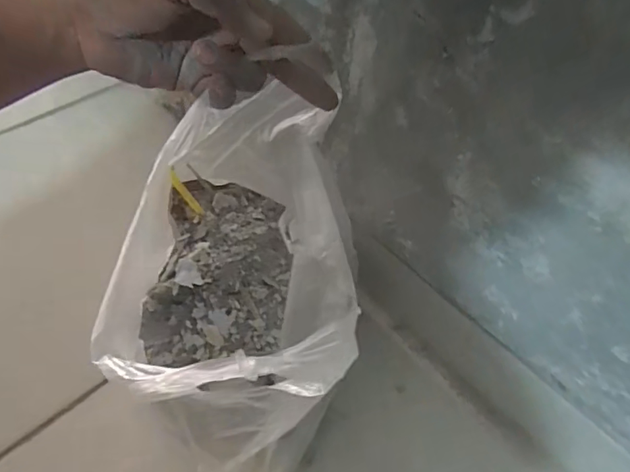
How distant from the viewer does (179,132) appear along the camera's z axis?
36.1 cm

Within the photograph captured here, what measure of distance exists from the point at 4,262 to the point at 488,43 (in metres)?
0.579

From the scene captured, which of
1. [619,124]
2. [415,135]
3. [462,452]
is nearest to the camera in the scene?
[619,124]

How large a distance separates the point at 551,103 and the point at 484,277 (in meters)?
0.171

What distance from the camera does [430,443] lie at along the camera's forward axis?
1.606ft

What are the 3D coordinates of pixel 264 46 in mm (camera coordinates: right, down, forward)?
(-31, -117, 314)

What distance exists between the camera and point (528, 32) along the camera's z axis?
278mm

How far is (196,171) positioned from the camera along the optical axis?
479 millimetres

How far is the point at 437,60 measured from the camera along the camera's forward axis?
33.5 centimetres

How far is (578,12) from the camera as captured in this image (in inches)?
10.01

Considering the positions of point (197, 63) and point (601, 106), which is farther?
point (197, 63)

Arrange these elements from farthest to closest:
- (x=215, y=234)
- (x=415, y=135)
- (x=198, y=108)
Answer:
(x=215, y=234) → (x=415, y=135) → (x=198, y=108)

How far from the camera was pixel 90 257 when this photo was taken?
609 mm

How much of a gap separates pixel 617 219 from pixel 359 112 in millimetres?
213

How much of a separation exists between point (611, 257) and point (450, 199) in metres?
0.120

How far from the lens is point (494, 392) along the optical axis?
538 mm

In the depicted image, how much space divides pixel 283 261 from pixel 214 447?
0.527 feet

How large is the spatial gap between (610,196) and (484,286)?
15.0 cm

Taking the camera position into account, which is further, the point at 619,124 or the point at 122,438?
the point at 122,438

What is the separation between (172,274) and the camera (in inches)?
16.26

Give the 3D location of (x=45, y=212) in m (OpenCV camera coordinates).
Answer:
(-0.327, -0.030, 0.638)

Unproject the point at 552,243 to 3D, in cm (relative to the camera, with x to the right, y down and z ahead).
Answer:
(16.1, 0.5, 35.0)

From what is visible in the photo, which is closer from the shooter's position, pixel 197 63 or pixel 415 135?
pixel 197 63
